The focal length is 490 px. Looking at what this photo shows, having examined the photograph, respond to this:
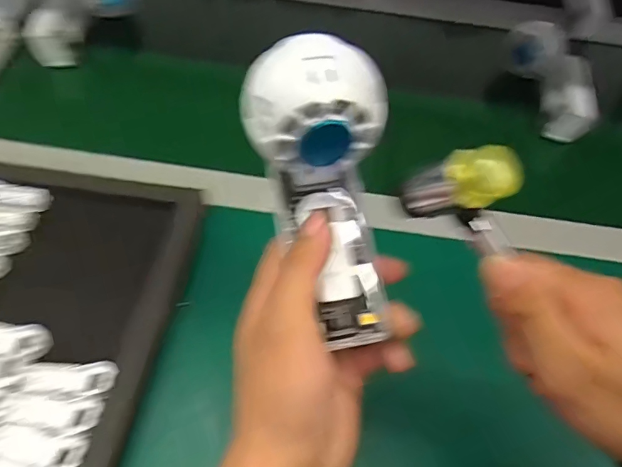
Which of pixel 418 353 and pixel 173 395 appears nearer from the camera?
pixel 173 395

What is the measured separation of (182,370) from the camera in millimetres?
347

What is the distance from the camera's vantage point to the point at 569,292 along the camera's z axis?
0.747 feet

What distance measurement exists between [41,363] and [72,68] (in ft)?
1.118

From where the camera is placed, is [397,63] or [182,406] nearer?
[182,406]

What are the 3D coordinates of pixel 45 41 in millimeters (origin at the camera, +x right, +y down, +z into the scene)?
(-277, -200, 516)

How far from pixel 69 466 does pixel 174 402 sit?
7.1cm

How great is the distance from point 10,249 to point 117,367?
139 millimetres

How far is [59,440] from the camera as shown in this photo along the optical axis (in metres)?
0.296

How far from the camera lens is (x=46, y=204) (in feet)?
1.339

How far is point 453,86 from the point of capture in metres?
0.721

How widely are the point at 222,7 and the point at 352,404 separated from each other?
28.83 inches

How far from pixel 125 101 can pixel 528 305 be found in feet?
1.579

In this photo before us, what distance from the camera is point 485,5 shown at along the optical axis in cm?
79.0

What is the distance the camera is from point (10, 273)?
370mm

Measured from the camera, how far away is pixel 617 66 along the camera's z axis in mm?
1088

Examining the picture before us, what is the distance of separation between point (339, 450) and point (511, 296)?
0.360 ft

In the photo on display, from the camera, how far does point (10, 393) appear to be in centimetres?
31.0

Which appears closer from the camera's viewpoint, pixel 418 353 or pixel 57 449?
pixel 57 449

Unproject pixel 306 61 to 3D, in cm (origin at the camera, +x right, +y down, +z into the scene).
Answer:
(-0.2, -7.4, 21.2)

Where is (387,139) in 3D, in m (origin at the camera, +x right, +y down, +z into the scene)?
(0.128, -0.157, 0.821)

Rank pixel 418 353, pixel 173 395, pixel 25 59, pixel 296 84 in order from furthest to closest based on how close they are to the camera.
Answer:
1. pixel 25 59
2. pixel 418 353
3. pixel 173 395
4. pixel 296 84

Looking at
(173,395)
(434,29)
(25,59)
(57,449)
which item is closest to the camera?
(57,449)
